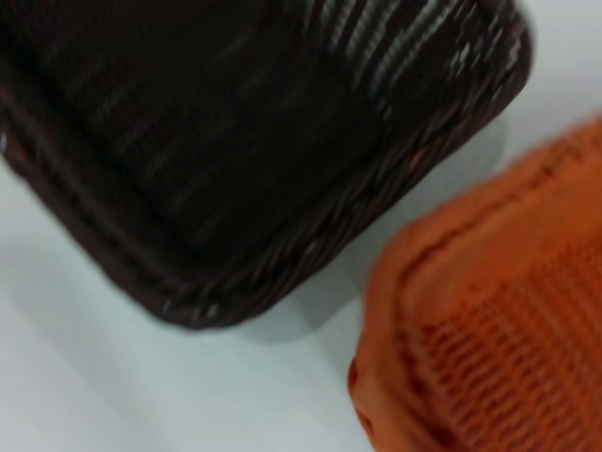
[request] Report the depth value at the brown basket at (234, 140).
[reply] From the lens, the brown basket at (234, 140) is about 30.3 centimeters away.
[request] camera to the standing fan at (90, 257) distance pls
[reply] The camera can't see the standing fan from here.
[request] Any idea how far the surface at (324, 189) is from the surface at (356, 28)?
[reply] A straight line from the surface at (324, 189) to the surface at (356, 28) would be 9.0 centimeters long.
